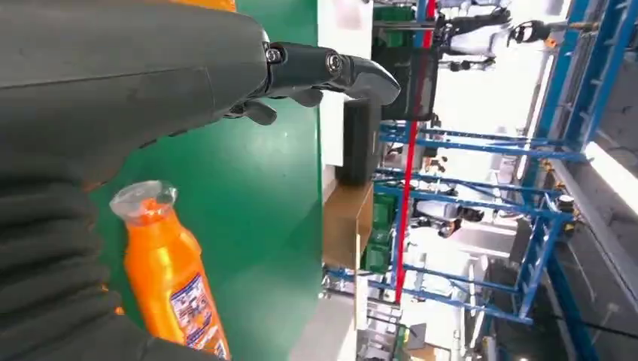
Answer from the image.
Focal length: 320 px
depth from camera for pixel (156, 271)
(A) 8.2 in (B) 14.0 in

(B)

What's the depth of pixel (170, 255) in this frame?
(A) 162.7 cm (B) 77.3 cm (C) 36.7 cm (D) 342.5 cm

(C)

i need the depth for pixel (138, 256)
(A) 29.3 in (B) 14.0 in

(B)

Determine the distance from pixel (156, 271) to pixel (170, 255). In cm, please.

2.2 cm

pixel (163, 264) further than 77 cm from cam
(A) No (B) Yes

(A)

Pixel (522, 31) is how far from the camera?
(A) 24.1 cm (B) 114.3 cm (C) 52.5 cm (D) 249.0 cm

(D)

